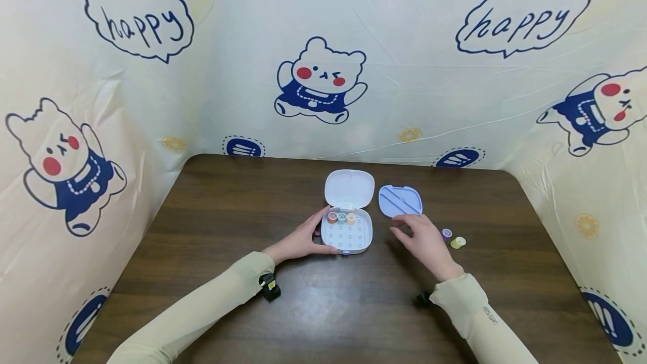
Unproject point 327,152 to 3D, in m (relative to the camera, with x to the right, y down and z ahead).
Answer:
(-0.014, -0.095, 0.705)

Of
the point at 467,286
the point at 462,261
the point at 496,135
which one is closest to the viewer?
the point at 467,286

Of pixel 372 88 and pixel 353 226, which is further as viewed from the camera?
pixel 353 226

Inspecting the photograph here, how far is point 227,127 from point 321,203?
0.343m

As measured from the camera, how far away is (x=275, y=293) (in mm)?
481

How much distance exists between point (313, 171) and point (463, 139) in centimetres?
42.7

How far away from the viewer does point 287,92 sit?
0.516m

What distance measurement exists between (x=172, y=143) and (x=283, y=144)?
0.918 ft

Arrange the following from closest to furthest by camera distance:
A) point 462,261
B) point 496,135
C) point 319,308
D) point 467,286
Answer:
point 467,286 → point 319,308 → point 462,261 → point 496,135

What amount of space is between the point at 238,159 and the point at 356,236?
0.449 meters

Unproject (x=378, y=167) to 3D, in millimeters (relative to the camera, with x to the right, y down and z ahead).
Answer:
(148, -52, 770)

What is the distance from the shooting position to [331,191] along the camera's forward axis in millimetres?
574

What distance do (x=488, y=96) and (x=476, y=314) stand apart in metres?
0.470

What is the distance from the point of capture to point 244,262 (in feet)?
1.412

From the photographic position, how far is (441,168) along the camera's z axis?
789 mm

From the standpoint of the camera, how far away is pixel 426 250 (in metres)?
0.444

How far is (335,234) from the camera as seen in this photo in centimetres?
57.5

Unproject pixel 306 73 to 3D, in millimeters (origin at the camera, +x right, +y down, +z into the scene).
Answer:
(-52, -240, 476)

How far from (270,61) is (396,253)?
53.8 centimetres

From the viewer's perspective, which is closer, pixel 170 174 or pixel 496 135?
pixel 496 135

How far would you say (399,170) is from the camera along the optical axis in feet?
2.541

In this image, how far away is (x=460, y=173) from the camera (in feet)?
2.564

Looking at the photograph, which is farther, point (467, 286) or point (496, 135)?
point (496, 135)
